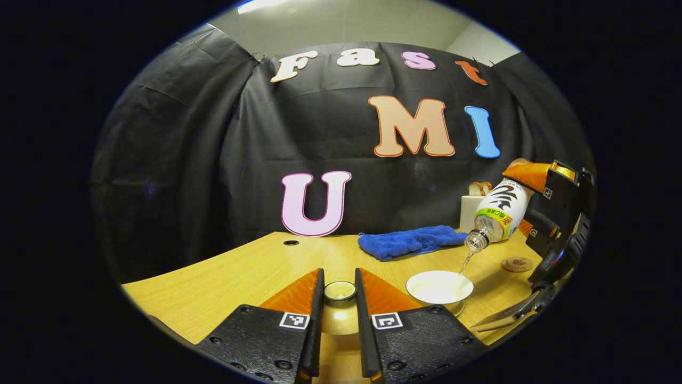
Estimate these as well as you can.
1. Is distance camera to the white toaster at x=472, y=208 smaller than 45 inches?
Yep
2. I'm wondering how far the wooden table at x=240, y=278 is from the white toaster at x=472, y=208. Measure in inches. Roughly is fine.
32 inches
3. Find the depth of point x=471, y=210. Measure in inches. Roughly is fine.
22 inches
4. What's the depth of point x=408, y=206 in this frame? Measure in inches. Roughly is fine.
29 inches
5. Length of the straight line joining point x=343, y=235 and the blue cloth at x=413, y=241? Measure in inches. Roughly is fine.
14 inches
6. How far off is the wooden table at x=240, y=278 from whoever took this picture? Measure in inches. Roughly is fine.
11 inches
